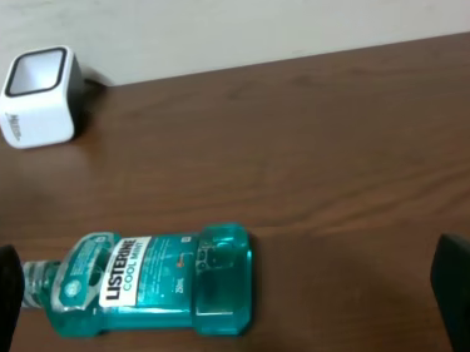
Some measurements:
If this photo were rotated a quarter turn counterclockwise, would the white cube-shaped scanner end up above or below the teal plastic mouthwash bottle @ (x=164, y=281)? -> below
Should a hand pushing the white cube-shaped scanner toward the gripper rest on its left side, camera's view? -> yes
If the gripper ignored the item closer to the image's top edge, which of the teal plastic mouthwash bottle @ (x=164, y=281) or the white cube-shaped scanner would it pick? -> the teal plastic mouthwash bottle
